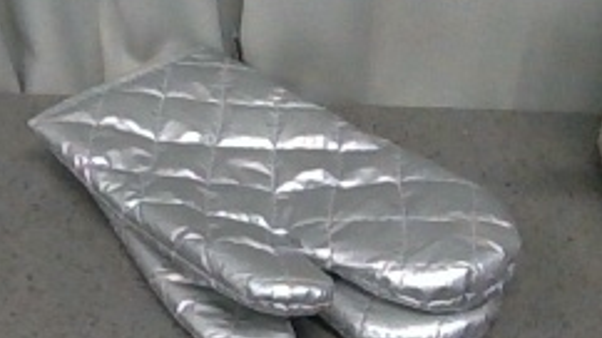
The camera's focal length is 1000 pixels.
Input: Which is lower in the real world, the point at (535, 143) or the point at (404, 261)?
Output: point at (535, 143)
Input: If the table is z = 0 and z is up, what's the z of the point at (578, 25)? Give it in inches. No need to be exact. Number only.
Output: 3
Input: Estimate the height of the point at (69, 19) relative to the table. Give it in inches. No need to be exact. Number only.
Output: 2
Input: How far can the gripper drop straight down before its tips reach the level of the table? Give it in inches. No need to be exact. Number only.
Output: 11
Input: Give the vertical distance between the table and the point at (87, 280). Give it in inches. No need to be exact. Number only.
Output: 0
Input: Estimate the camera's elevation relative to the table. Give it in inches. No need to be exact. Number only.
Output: 14
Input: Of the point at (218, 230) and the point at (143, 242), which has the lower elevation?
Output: point at (143, 242)
